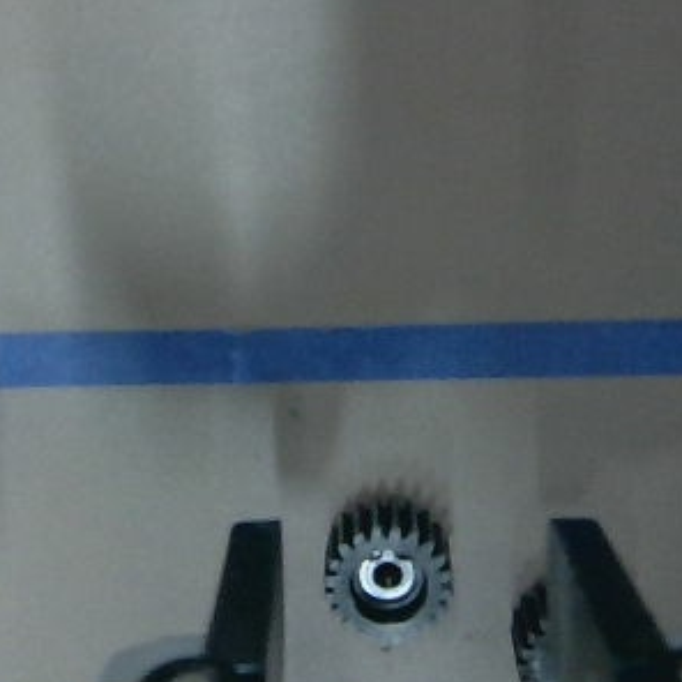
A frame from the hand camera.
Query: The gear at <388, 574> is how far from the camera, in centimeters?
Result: Approx. 19.1 centimeters.
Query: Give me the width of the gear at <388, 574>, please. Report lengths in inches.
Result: Approx. 0.9 inches.
